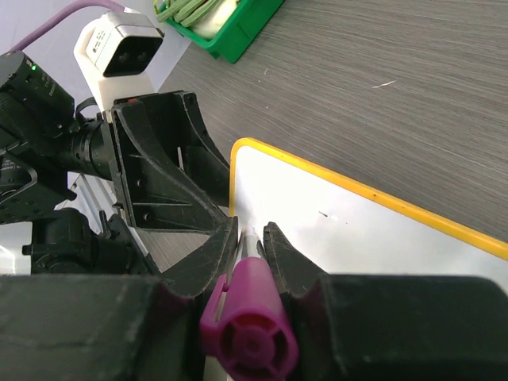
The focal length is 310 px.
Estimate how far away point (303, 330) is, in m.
0.05
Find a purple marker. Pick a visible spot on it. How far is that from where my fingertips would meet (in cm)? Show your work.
Where the fingertips would meet: at (249, 227), depth ≈ 14.9 cm
Purple marker: at (244, 325), depth ≈ 5.6 cm
Forward = object depth − fingertip depth = 5.6 − 14.9 = -9.3 cm
Right of the fingertips ≈ 0.1 cm
Down from the fingertips ≈ 0.7 cm
Straight-line distance = √(forward² + right² + down²) = √((-9.3)² + 0.1² + 0.7²) = 9.3 cm
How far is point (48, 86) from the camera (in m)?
0.24
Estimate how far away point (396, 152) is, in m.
0.32
